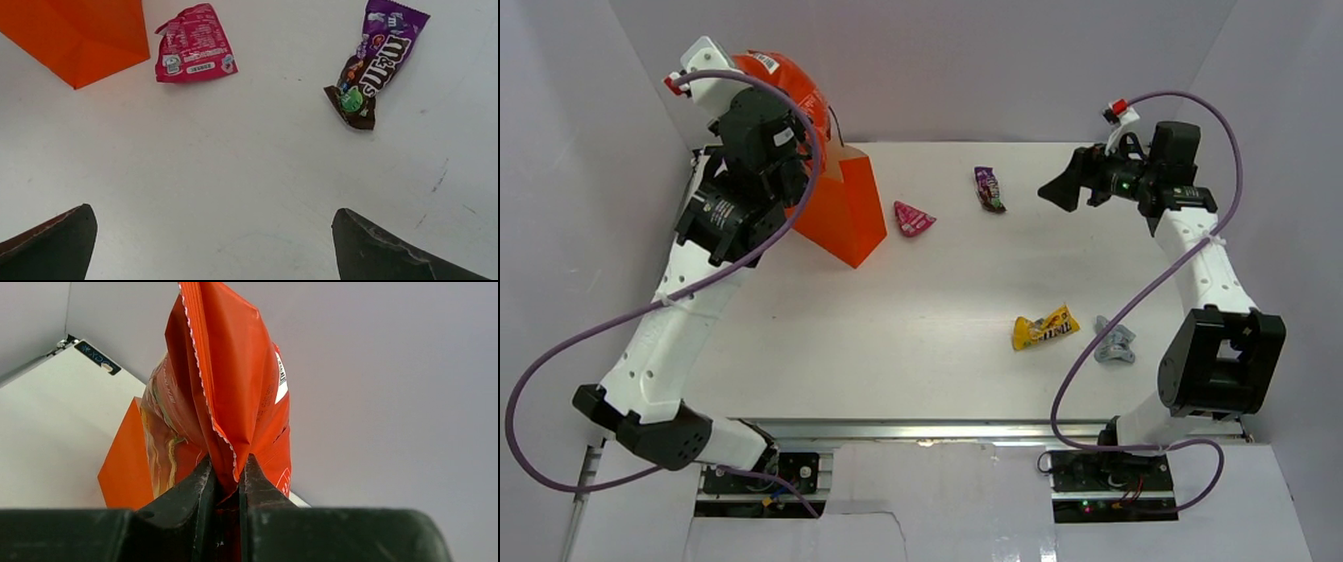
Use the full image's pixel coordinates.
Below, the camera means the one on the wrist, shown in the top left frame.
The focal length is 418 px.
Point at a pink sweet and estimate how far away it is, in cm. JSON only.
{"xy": [196, 44], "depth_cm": 47.4}
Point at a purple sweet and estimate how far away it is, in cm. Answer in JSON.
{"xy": [377, 60], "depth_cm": 38.8}
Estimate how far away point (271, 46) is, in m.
0.46
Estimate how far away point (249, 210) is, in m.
0.41
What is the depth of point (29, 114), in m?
0.55
